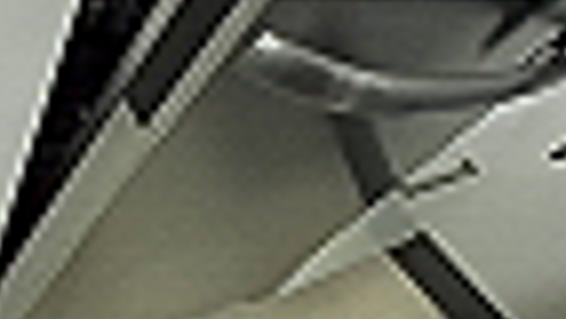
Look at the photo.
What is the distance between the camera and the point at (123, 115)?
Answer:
0.531 m
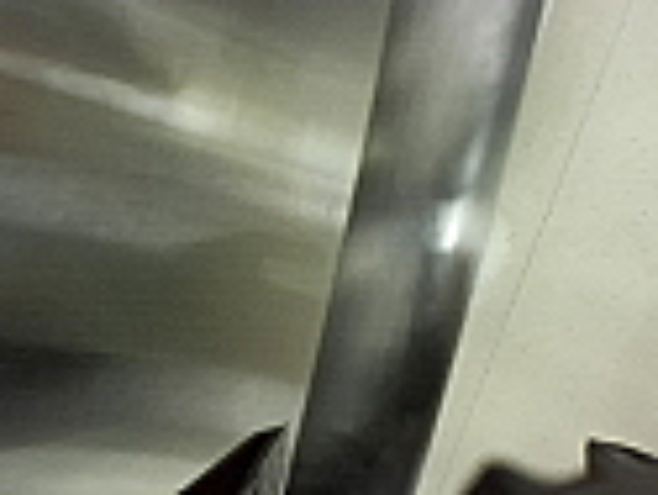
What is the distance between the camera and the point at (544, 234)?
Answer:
0.785 m
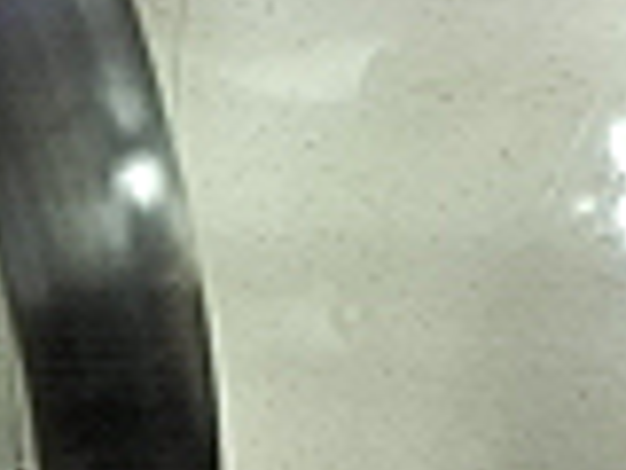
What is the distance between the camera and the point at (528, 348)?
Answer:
0.753 m
